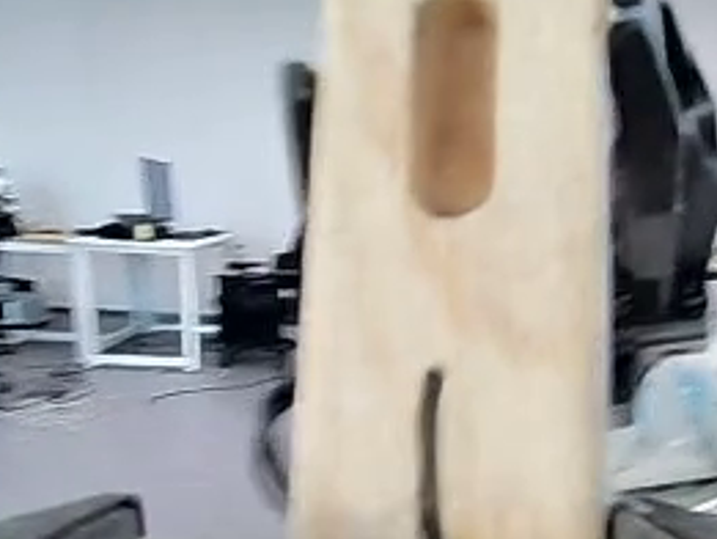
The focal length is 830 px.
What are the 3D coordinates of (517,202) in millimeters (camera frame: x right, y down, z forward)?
(17, -7, 92)

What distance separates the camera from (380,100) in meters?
0.098

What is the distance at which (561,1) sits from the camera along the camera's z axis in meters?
0.098

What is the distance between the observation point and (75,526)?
0.266 ft

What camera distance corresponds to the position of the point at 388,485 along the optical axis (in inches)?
3.37

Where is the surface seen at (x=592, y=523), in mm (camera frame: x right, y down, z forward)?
(24, 26, 83)

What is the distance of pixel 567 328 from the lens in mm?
88

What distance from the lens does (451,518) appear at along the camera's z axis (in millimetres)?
84

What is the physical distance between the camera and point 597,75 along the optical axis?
0.315ft

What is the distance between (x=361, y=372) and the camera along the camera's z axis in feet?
0.293

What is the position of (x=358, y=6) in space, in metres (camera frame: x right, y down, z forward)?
(0.000, -0.029, 0.101)

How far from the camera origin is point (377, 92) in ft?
0.321
